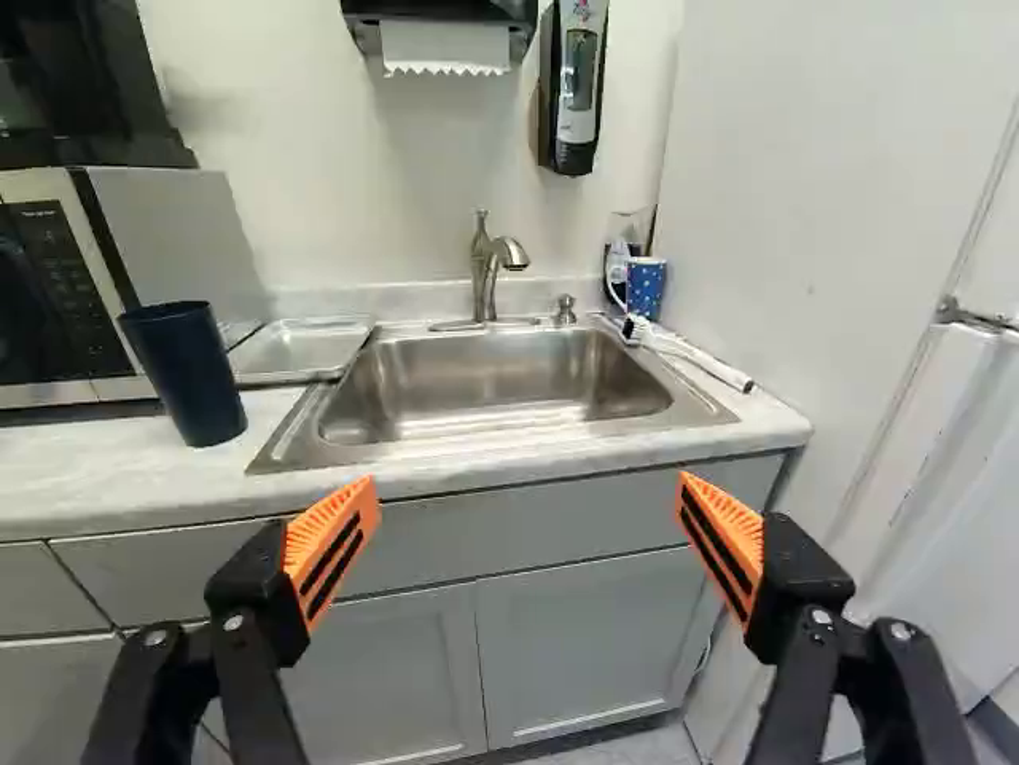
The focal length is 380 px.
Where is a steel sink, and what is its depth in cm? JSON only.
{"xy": [495, 391], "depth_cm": 83.1}
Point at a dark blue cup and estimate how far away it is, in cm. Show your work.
Location: (188, 375)
Edge pixels: (160, 304), (215, 445)
Size in the image = sqrt((215 - 160)^2 + (445 - 304)^2) = 151 px
Actual size ≈ 17.4 cm
Distance from the camera = focal length * actual size / size in the image = 380 * 17.4 / 151 = 43.8 cm
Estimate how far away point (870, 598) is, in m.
0.43
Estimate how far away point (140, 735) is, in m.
0.08
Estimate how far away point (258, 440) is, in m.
0.46
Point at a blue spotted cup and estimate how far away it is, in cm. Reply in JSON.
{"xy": [645, 286], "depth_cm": 77.7}
